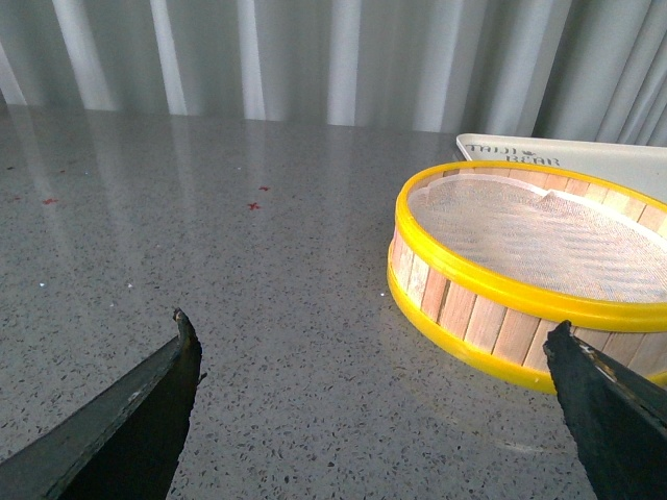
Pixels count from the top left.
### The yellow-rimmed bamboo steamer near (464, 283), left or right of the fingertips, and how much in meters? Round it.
0.07 m to the right

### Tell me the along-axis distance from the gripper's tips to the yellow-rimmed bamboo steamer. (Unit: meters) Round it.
~0.12 m

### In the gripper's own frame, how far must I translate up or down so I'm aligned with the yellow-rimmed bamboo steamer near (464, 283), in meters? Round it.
0.06 m down

